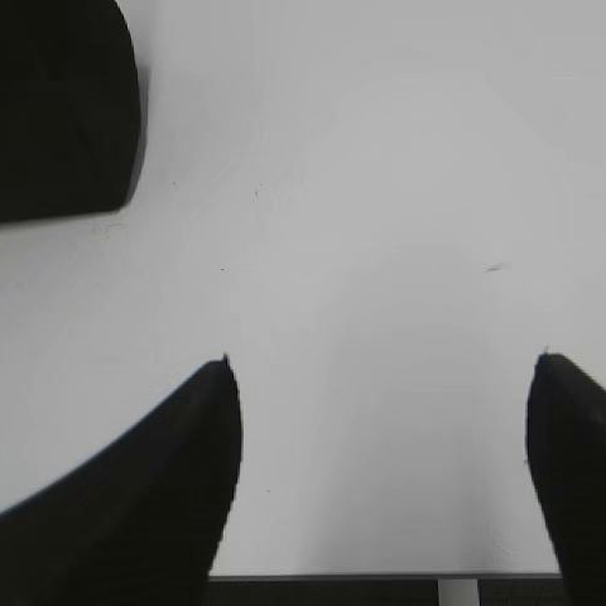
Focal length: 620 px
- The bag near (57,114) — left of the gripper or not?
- yes
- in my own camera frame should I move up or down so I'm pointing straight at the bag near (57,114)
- up
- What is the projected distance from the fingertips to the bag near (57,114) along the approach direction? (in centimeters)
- about 25.8 centimeters
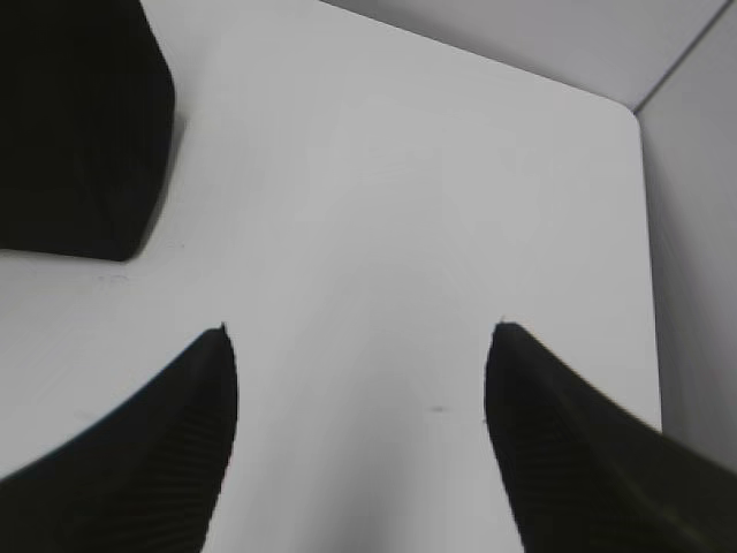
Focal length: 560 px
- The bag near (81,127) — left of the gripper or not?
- yes
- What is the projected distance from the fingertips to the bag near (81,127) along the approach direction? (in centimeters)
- about 22.8 centimeters
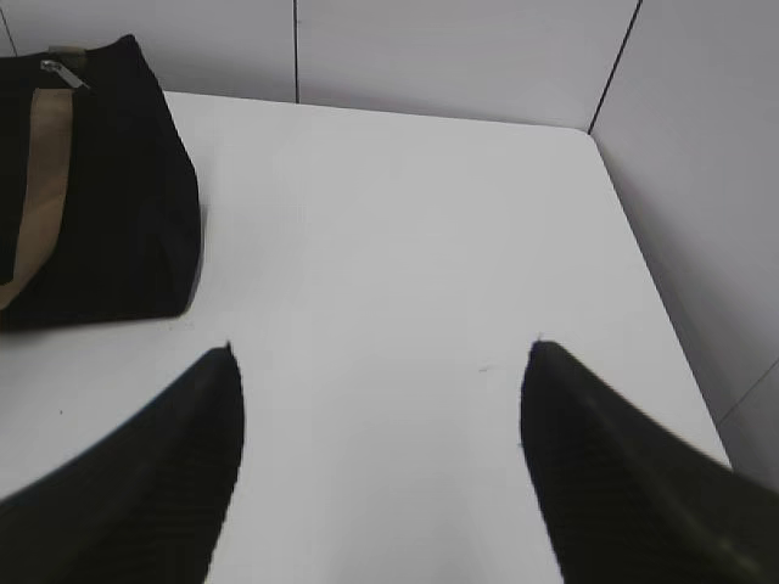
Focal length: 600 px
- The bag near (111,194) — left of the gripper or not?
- yes
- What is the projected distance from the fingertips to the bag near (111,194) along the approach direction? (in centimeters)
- about 31.7 centimeters
